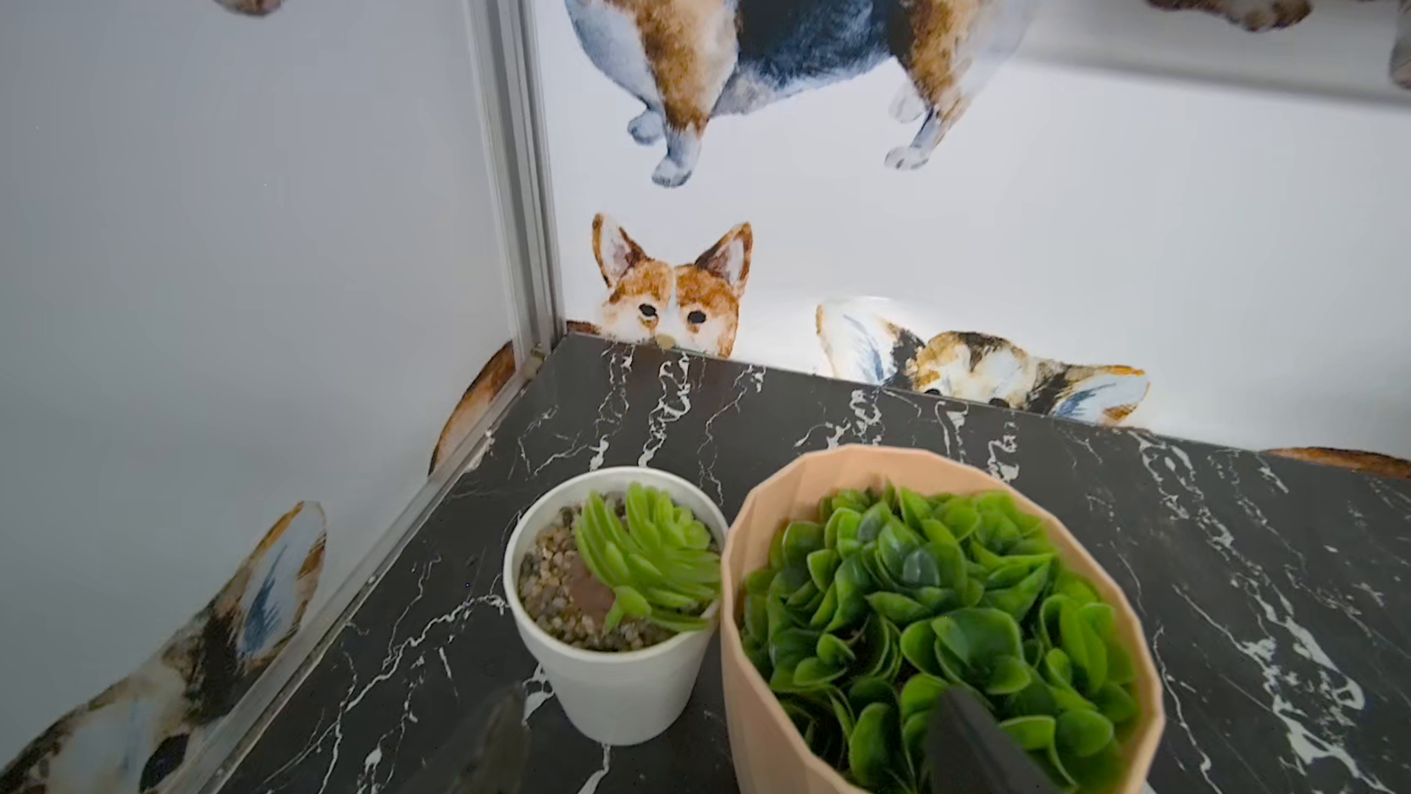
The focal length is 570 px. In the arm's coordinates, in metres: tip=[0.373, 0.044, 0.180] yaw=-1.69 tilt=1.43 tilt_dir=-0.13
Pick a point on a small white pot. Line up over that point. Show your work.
Small white pot: at (624, 692)
Spot straight below the gripper: below the image
Offset right in the image ≈ -0.031 m
Offset up in the image ≈ 0.064 m
Image right, in the arm's axes = (cos(yaw), sin(yaw)) = (cos(-1.69), sin(-1.69)) = (-0.119, -0.993)
Image up, in the arm's axes = (-sin(yaw), cos(yaw)) = (0.993, -0.119)
Move = offset right * image right + offset up * image up = -0.031 * (-0.119, -0.993) + 0.064 * (0.993, -0.119) = (0.067, 0.023) m
New position = tip + move = (0.373, 0.044) + (0.067, 0.023) = (0.440, 0.067) m
Distance to move = sqrt(0.067^2 + 0.023^2) = 0.071 m
Already lined up (within 0.02 m)? 0.071 >= 0.02, so no
